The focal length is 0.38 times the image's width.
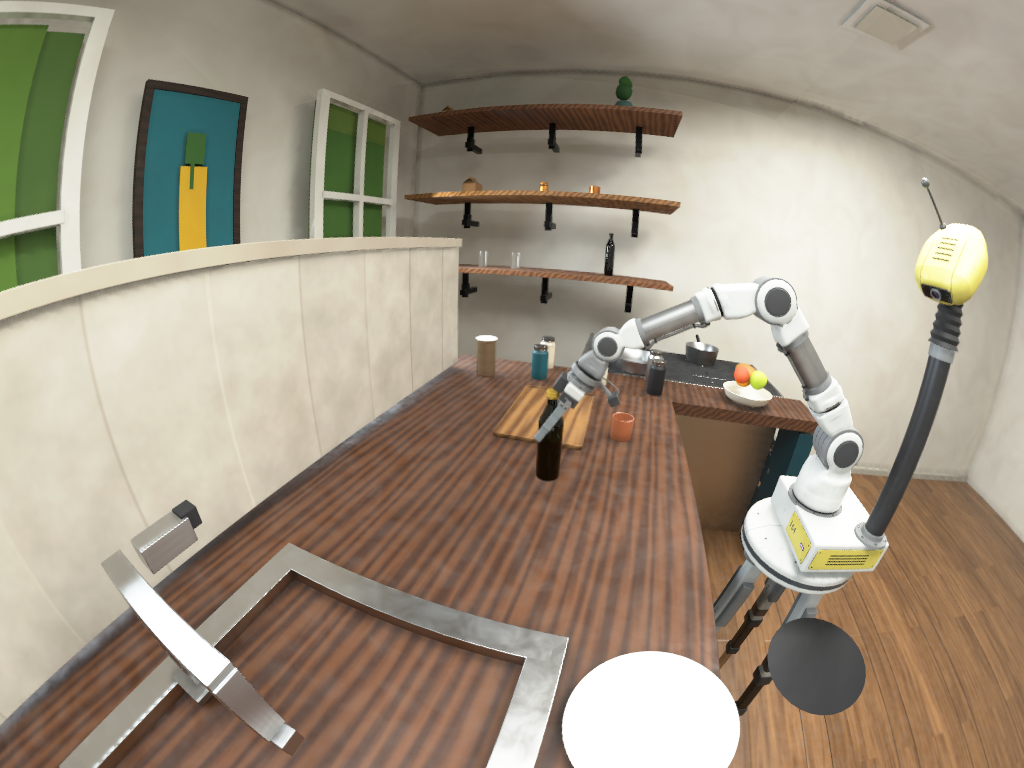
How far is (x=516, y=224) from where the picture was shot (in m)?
2.844

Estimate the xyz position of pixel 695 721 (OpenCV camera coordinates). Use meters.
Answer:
(0.280, 0.515, 0.390)

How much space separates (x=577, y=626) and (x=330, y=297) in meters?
0.995

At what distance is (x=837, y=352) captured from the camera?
239.3 cm

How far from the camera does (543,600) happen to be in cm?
66.1

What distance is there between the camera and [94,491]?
37.4 centimetres

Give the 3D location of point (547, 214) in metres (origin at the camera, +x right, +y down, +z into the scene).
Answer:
(0.234, -1.117, 2.403)

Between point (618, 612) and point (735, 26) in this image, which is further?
point (735, 26)

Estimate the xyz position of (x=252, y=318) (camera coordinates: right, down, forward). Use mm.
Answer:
(-581, -147, 733)

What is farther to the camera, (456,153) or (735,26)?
(456,153)

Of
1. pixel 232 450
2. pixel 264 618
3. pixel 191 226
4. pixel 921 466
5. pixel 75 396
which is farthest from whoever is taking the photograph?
pixel 921 466

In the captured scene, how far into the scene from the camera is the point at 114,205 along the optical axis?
2.655 ft

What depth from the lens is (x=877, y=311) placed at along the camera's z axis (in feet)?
7.105

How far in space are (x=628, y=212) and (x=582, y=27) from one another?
4.510 ft

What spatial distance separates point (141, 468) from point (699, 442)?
7.470 feet

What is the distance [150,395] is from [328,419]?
22.49 inches

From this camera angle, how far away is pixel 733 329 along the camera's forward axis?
2629mm

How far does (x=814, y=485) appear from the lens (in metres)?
0.640

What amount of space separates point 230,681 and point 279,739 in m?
0.117

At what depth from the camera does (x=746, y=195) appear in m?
2.275

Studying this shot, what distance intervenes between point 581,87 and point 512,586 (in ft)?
10.345

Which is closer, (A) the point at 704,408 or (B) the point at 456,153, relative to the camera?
(A) the point at 704,408

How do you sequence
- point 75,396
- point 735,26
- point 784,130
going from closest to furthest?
1. point 75,396
2. point 735,26
3. point 784,130
